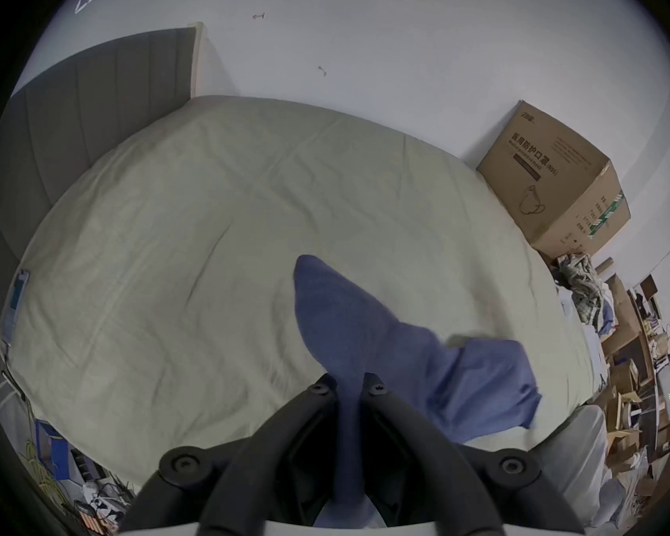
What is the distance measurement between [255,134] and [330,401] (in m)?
0.65

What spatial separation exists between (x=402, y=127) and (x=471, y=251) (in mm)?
778

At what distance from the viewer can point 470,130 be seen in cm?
85.0

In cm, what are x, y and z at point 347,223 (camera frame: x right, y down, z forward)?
(2.0, -7.8, 38.5)

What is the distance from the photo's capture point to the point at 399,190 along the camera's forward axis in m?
0.51

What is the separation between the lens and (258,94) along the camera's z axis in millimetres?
785

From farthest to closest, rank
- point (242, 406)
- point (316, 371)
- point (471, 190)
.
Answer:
point (471, 190) → point (316, 371) → point (242, 406)

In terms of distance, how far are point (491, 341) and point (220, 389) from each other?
15.22 inches

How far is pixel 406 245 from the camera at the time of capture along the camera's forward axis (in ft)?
1.29

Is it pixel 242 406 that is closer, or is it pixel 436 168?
pixel 242 406

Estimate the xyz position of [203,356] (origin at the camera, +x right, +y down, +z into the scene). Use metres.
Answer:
(-0.148, 0.095, 0.209)

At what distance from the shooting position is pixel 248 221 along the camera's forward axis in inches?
13.06

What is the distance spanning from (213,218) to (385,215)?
315 mm

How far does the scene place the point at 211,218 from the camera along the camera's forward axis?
0.32m

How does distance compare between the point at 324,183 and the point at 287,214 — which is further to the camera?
the point at 324,183

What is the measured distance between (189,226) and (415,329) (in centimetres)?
36.9

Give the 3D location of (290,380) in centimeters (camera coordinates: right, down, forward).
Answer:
(-5.0, 12.1, 22.1)

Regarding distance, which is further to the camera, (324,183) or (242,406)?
(324,183)

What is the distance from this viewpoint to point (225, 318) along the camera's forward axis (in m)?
0.24

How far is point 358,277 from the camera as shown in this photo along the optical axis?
32.2 cm

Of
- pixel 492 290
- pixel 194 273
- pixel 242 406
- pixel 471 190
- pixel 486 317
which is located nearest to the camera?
pixel 242 406

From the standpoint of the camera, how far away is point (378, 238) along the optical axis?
15.05 inches

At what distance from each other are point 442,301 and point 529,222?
2.384 ft
